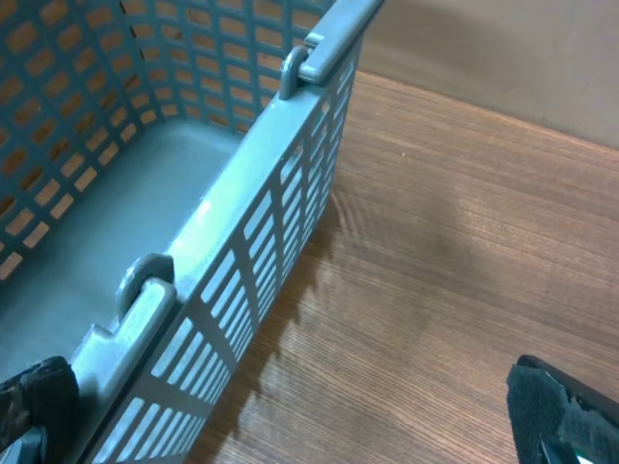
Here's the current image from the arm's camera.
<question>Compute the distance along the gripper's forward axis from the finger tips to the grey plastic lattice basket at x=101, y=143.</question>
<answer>0.359 m more.</answer>
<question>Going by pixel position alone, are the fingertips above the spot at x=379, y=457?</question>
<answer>Yes.</answer>
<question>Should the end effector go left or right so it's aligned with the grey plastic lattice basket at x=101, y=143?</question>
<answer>It's left for the grey plastic lattice basket at x=101, y=143.</answer>
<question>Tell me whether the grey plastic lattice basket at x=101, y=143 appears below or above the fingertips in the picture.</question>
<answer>In the picture, the grey plastic lattice basket at x=101, y=143 is above the fingertips.</answer>
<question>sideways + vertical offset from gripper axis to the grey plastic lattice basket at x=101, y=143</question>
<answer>To center the grey plastic lattice basket at x=101, y=143 on the tool axis, the gripper moves 0.203 m to the left and 0.035 m down.</answer>
